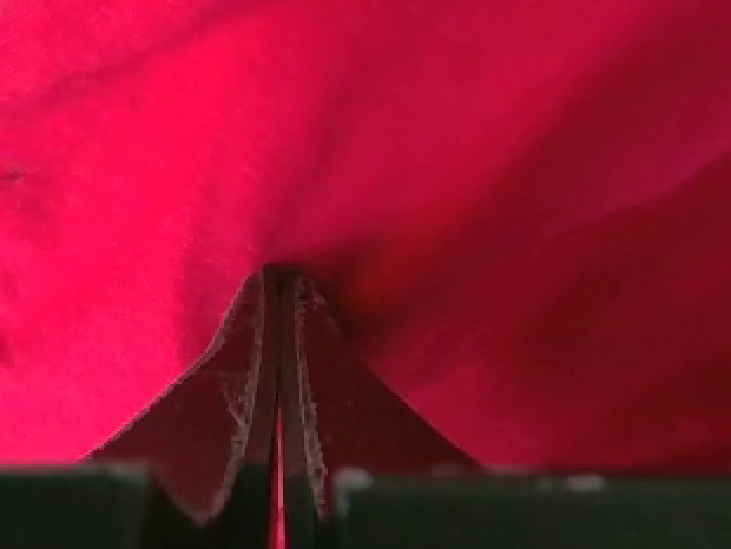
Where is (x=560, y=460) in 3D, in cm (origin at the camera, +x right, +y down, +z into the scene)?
(2.9, 2.7, 14.4)

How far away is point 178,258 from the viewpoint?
0.148m

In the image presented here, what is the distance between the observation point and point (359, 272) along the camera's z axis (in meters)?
0.138

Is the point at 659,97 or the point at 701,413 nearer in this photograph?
the point at 659,97

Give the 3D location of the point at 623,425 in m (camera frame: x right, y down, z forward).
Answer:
(0.037, 0.021, 0.138)

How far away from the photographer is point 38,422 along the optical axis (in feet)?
0.583

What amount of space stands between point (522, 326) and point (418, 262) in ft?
0.058

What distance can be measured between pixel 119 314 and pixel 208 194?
0.031 m

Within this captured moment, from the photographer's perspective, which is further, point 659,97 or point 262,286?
point 262,286

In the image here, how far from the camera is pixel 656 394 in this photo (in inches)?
5.30

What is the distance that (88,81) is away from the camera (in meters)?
0.138

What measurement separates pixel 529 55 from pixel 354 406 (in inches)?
1.97

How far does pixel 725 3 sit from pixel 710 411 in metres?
0.057

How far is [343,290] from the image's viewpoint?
5.53 inches

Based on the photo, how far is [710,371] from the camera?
0.131m

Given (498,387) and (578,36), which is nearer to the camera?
(578,36)

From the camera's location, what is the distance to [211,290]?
0.149 m

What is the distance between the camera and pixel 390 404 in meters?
0.096

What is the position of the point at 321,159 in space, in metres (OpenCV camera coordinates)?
(-0.006, -0.017, 0.131)

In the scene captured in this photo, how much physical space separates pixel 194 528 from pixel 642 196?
0.301 feet

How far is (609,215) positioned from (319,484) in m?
0.066
